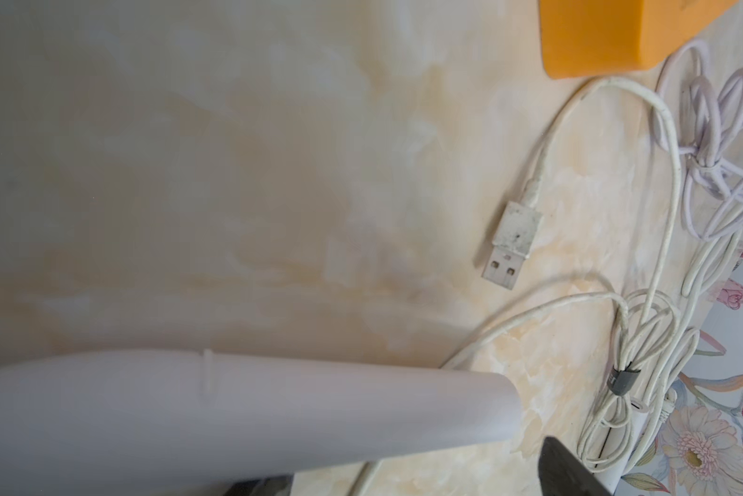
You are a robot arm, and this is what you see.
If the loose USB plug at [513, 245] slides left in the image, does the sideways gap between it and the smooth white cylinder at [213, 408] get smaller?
Yes.
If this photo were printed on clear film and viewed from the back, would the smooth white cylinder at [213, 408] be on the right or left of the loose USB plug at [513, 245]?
Right.
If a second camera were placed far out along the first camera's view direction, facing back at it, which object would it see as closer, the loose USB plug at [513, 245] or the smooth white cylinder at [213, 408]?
The loose USB plug.
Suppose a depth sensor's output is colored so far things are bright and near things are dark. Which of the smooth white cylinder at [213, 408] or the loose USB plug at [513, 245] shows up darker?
The smooth white cylinder.
